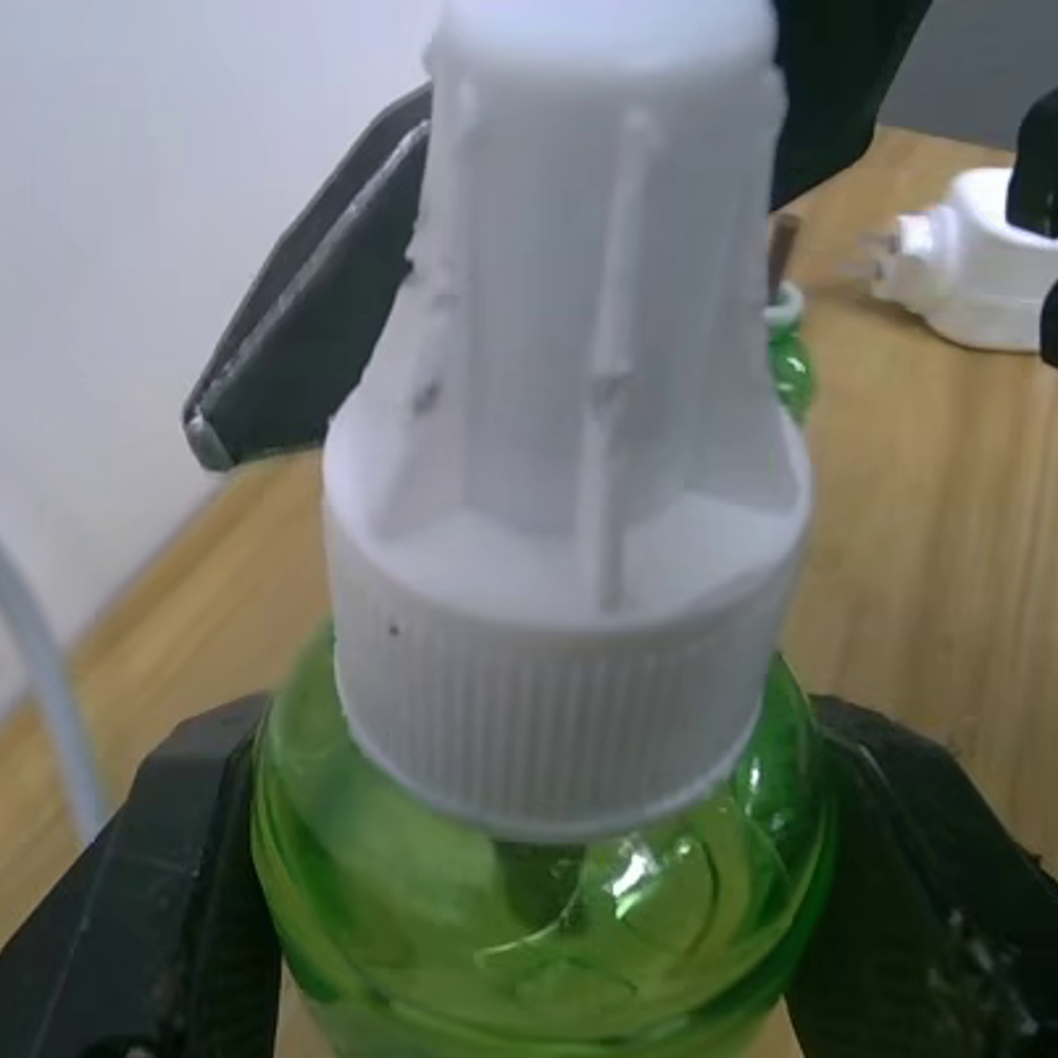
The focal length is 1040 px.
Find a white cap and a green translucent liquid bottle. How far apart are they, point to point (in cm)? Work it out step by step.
White cap: pixel (575, 606), depth ≈ 5.4 cm
Green translucent liquid bottle: pixel (459, 993), depth ≈ 6.6 cm
Difference across the image ≈ 2.5 cm
Depth difference = 6.6 − 5.4 = 1.2 cm
Straight-line distance = √(difference across the image² + depth difference²) = √(2.5² + 1.2²) = 2.8 cm
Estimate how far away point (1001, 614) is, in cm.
26.1
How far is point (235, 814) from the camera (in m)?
0.071
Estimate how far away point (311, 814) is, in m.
0.070
